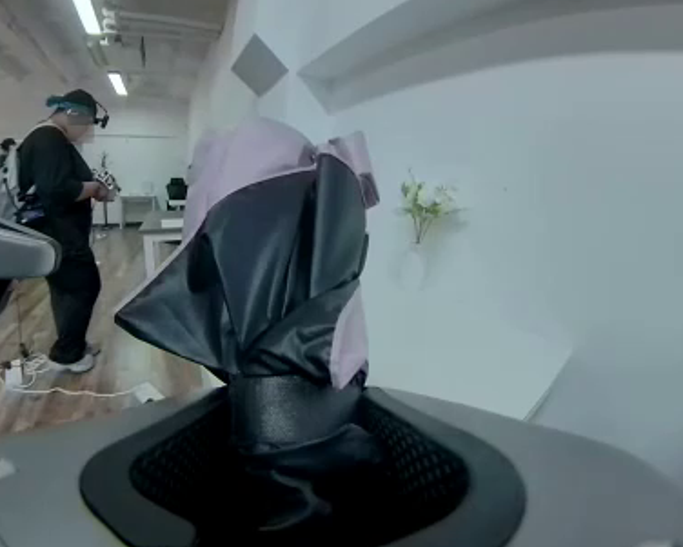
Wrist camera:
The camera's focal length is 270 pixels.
The estimated depth of the spot at pixel (x=164, y=235) from the camera is 1332mm.
The distance from the camera to the spot at pixel (x=126, y=80) comes out to 3308mm.
Of the spot at pixel (x=257, y=8) and the spot at pixel (x=271, y=257), the one farther from the camera is the spot at pixel (x=257, y=8).
The spot at pixel (x=455, y=282) lies at roughly 696mm from the camera.
Looking through the camera, the spot at pixel (x=164, y=140) is about 4160mm away.
